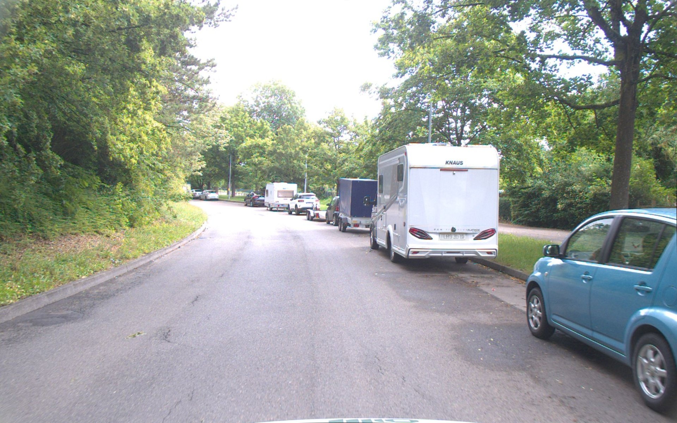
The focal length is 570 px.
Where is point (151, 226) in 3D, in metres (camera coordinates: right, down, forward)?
(-6.33, 0.56, 18.74)

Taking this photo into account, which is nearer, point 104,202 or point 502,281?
point 502,281

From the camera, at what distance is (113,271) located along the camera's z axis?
11370 mm

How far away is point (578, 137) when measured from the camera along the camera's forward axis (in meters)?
16.7

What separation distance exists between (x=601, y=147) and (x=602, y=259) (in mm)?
13885

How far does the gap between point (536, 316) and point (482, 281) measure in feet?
14.8

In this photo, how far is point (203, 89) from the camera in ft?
89.4

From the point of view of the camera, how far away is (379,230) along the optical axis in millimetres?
16924

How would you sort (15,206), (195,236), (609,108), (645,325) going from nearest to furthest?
(645,325) < (15,206) < (609,108) < (195,236)

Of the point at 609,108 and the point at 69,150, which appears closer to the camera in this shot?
the point at 609,108

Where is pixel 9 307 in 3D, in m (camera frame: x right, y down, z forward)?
(-4.35, 1.24, 7.41)

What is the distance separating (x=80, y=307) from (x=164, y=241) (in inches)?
364

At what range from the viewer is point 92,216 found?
15.4 m

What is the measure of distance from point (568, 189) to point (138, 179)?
2235cm

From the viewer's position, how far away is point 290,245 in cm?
1908

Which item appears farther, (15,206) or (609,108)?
(609,108)

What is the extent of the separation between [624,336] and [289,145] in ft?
188

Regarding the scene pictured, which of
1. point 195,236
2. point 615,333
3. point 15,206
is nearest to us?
point 615,333

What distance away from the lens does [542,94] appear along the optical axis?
16076 mm

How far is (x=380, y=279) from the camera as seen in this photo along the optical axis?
36.8ft

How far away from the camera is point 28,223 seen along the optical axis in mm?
11994

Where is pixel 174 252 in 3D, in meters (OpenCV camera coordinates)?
(-4.96, 1.24, 16.62)

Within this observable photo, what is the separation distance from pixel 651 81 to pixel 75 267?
49.3 ft
